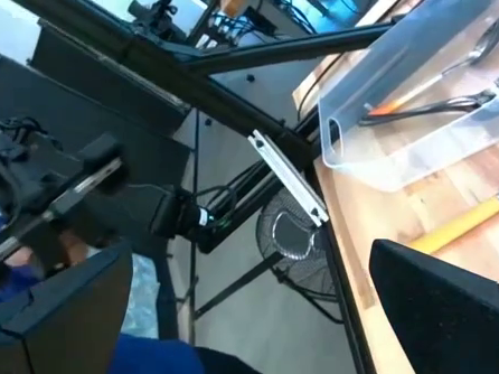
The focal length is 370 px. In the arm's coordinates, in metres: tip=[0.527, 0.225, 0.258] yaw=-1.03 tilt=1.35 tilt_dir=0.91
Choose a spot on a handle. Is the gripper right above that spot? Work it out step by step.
Handle: at (449, 233)
Going straight down, the gripper lands: right of the picture
Offset right in the picture ≈ -0.035 m
Offset up in the picture ≈ 0.141 m
Picture right, in the arm's axes = (cos(yaw), sin(yaw)) = (cos(-1.03), sin(-1.03)) = (0.515, -0.857)
Picture up, in the arm's axes = (-sin(yaw), cos(yaw)) = (0.857, 0.515)
Move = offset right * picture right + offset up * picture up = -0.035 * (0.515, -0.857) + 0.141 * (0.857, 0.515) = (0.103, 0.103) m
Target = tip + move = (0.527, 0.225) + (0.103, 0.103) = (0.630, 0.328) m
Distance to move = sqrt(0.103^2 + 0.103^2) = 0.146 m
Lined up (within 0.02 m)? 0.146 >= 0.02, so no
